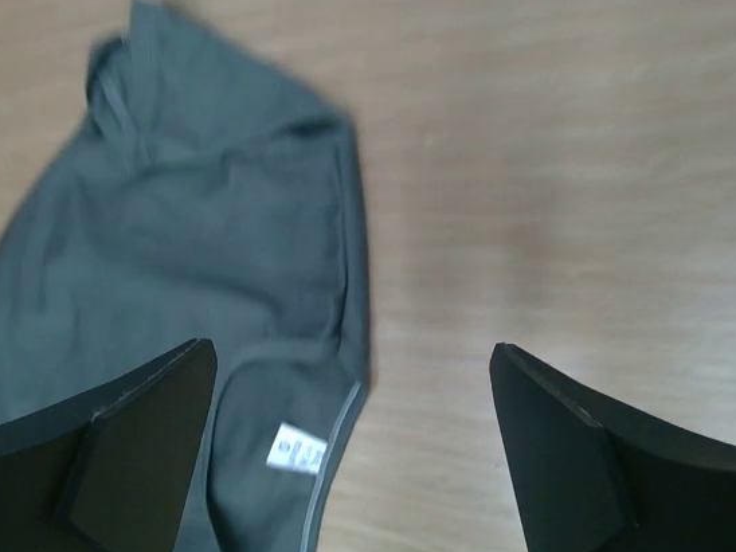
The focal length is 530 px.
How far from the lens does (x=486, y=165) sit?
25.8 cm

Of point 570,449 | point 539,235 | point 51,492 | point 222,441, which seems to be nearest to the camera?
point 51,492

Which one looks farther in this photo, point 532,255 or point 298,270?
point 298,270

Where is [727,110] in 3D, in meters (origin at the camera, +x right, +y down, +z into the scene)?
(0.148, -0.068, 0.218)

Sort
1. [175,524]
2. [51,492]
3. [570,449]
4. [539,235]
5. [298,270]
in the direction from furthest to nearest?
1. [298,270]
2. [539,235]
3. [175,524]
4. [570,449]
5. [51,492]

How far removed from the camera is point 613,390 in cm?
24.4

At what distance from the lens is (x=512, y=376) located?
0.13 metres

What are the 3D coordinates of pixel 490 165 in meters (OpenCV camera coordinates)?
(0.060, -0.053, 0.258)

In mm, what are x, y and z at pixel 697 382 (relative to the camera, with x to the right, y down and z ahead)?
(145, 47, 230)

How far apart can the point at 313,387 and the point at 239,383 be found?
0.178 feet

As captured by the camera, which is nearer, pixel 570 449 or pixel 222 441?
pixel 570 449

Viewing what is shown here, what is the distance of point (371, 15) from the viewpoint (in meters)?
0.28

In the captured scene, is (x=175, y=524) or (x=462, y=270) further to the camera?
(x=462, y=270)

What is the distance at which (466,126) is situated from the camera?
0.26 metres

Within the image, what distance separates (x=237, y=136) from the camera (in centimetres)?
30.7

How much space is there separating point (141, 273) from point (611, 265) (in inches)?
10.97

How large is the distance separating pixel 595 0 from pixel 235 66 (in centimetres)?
19.0

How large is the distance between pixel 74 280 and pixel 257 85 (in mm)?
186

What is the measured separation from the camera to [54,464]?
0.07 m

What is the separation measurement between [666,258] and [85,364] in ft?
1.18

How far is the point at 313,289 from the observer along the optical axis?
0.30m

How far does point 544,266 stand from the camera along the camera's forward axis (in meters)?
0.25

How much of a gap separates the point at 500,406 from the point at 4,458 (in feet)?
0.37
